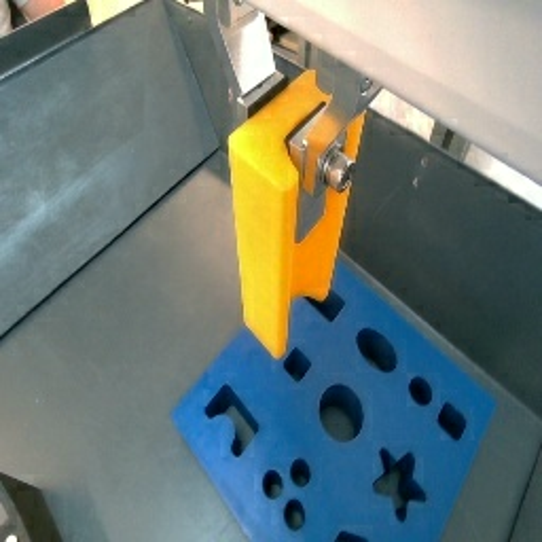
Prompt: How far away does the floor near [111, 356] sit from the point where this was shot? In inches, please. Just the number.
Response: 16

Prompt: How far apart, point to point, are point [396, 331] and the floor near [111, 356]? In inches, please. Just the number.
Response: 13

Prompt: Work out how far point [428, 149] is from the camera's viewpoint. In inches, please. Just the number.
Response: 13

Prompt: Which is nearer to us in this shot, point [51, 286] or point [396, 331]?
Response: point [396, 331]

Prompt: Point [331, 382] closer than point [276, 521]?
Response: No.

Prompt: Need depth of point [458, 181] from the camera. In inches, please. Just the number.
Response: 13

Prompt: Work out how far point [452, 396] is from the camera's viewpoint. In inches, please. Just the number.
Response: 13

